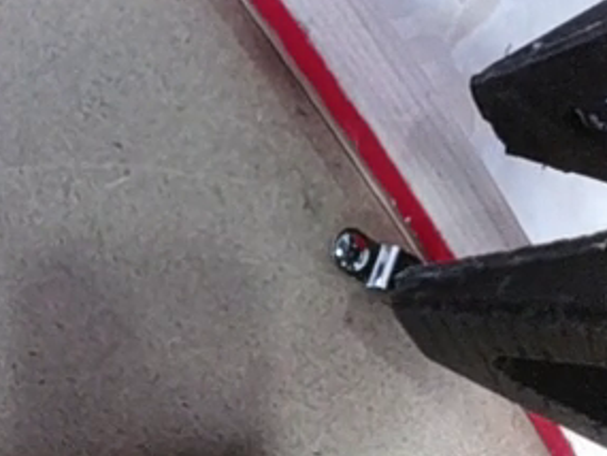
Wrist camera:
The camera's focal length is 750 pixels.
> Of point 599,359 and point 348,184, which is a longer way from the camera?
point 348,184
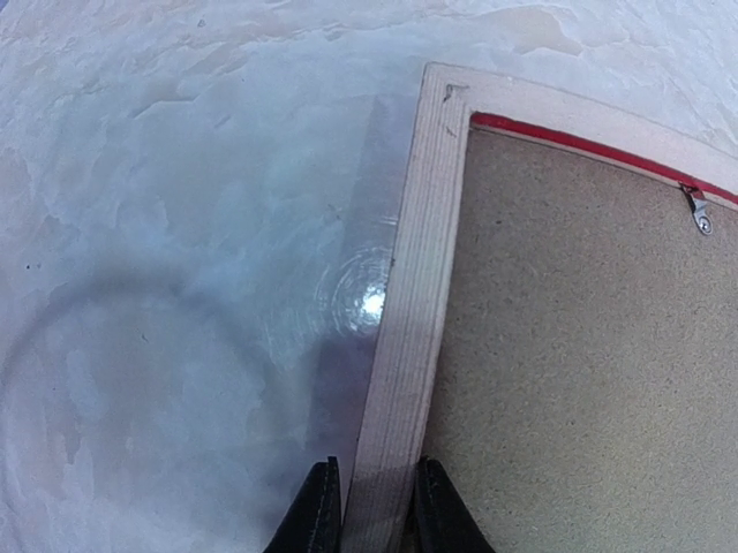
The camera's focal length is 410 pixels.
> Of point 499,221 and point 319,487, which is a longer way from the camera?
point 499,221
